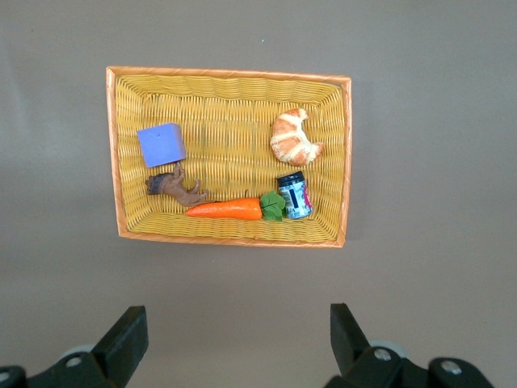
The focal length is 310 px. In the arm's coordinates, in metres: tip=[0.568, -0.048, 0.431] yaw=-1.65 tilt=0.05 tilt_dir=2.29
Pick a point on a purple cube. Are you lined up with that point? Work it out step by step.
Purple cube: pixel (162, 145)
Going straight down, the gripper lands at: (260, 193)
Gap right in the image ~ -0.157 m
Gap up in the image ~ 0.090 m
Image right, in the arm's axes = (cos(yaw), sin(yaw)) = (cos(-1.65), sin(-1.65)) = (-0.079, -0.997)
Image up, in the arm's axes = (-sin(yaw), cos(yaw)) = (0.997, -0.079)
Move = gap right * image right + gap up * image up = -0.157 * (-0.079, -0.997) + 0.090 * (0.997, -0.079) = (0.102, 0.149) m
New position = tip + move = (0.568, -0.048) + (0.102, 0.149) = (0.670, 0.101) m
Length of the move = sqrt(0.102**2 + 0.149**2) = 0.181 m
Lined up (within 0.02 m)? 0.181 >= 0.02, so no
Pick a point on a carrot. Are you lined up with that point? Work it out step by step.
Carrot: pixel (243, 208)
Going straight down, the gripper lands at: (260, 193)
Gap right in the image ~ -0.029 m
Gap up in the image ~ -0.023 m
Image right, in the arm's axes = (cos(yaw), sin(yaw)) = (cos(-1.65), sin(-1.65)) = (-0.079, -0.997)
Image up, in the arm's axes = (-sin(yaw), cos(yaw)) = (0.997, -0.079)
Move = gap right * image right + gap up * image up = -0.029 * (-0.079, -0.997) + (-0.023) * (0.997, -0.079) = (-0.021, 0.031) m
New position = tip + move = (0.568, -0.048) + (-0.021, 0.031) = (0.547, -0.017) m
Length of the move = sqrt((-0.021)**2 + 0.031**2) = 0.037 m
Lined up (within 0.02 m)? 0.037 >= 0.02, so no
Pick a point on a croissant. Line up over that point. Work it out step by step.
Croissant: pixel (292, 145)
Going straight down, the gripper lands at: (260, 193)
Gap right in the image ~ 0.056 m
Gap up in the image ~ 0.085 m
Image right, in the arm's axes = (cos(yaw), sin(yaw)) = (cos(-1.65), sin(-1.65)) = (-0.079, -0.997)
Image up, in the arm's axes = (-sin(yaw), cos(yaw)) = (0.997, -0.079)
Move = gap right * image right + gap up * image up = 0.056 * (-0.079, -0.997) + 0.085 * (0.997, -0.079) = (0.080, -0.063) m
New position = tip + move = (0.568, -0.048) + (0.080, -0.063) = (0.648, -0.111) m
Length of the move = sqrt(0.080**2 + (-0.063)**2) = 0.102 m
Lined up already (within 0.02 m)? 0.102 >= 0.02, so no
